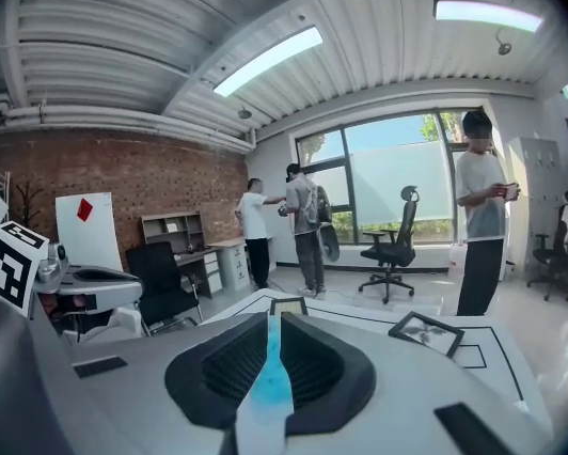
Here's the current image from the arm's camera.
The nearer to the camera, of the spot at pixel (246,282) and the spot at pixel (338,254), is the spot at pixel (338,254).
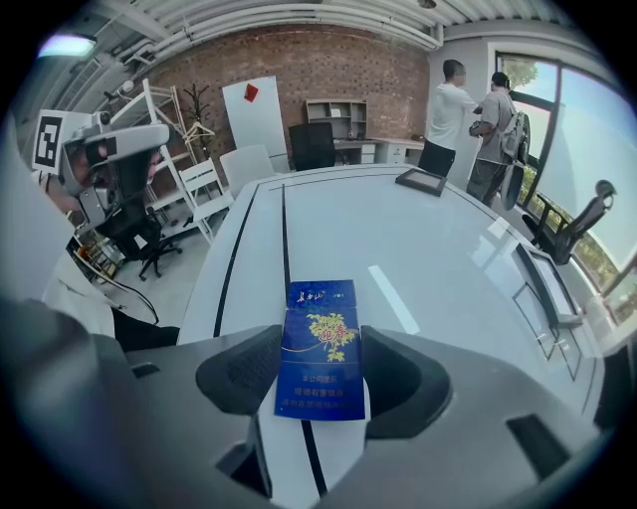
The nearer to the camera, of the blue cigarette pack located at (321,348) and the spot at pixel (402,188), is the blue cigarette pack located at (321,348).
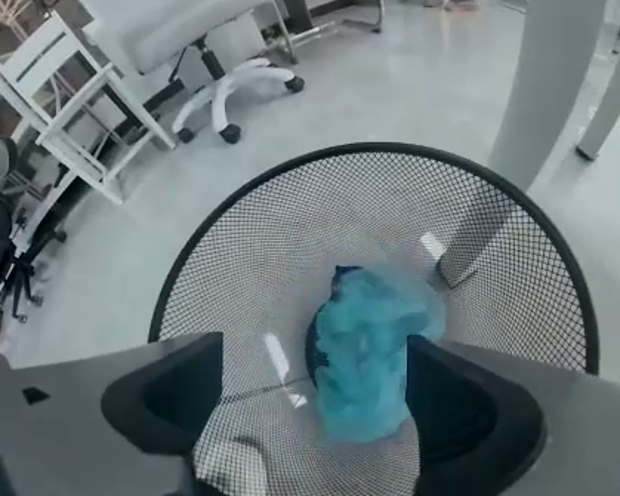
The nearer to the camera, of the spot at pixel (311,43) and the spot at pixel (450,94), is the spot at pixel (450,94).
